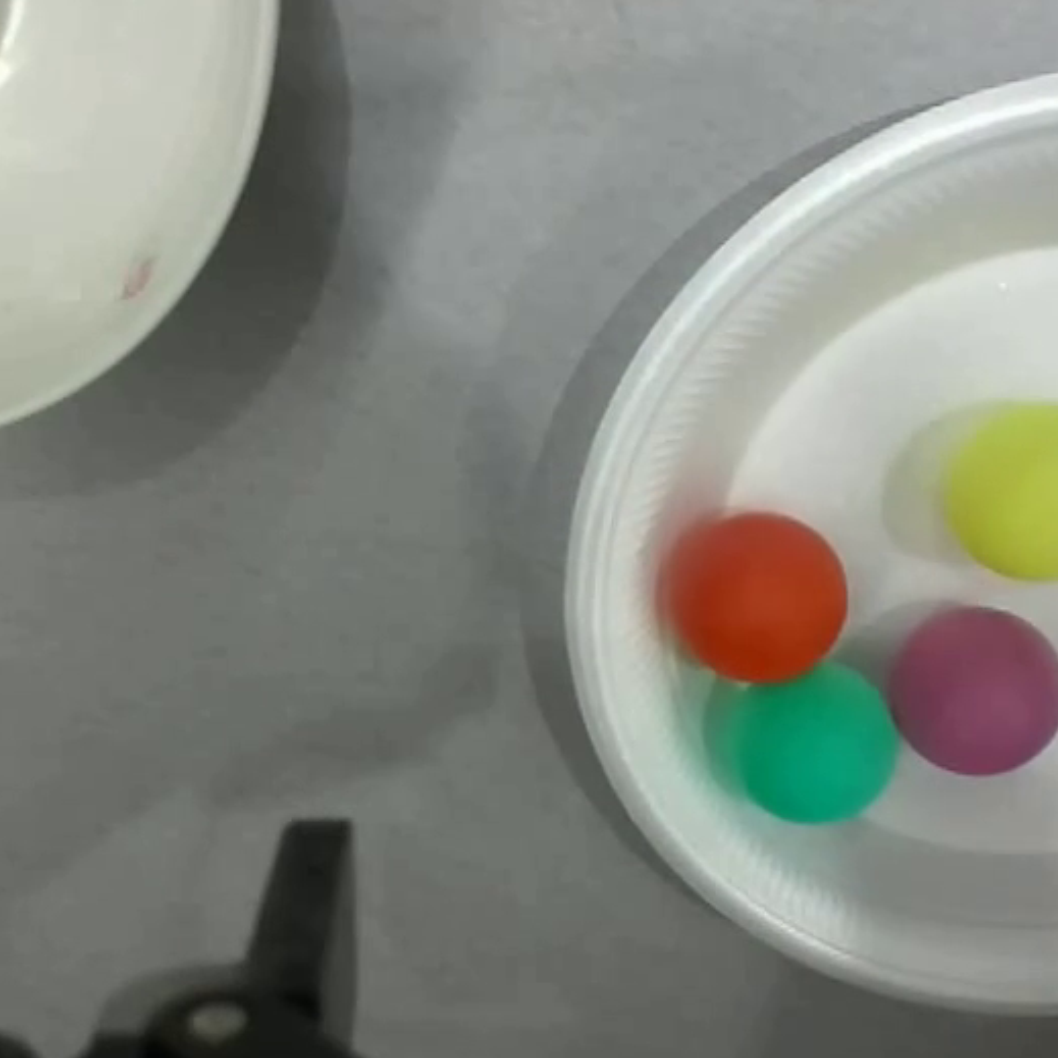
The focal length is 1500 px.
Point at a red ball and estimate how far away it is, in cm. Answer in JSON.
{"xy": [749, 569], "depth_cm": 32.7}
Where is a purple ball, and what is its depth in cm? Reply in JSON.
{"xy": [975, 671], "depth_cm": 33.7}
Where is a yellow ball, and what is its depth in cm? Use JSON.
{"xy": [1038, 478], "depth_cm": 32.4}
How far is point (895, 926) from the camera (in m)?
0.383
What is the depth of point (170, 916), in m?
0.431
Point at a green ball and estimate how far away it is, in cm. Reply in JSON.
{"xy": [804, 738], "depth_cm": 34.5}
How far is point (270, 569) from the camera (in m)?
0.382
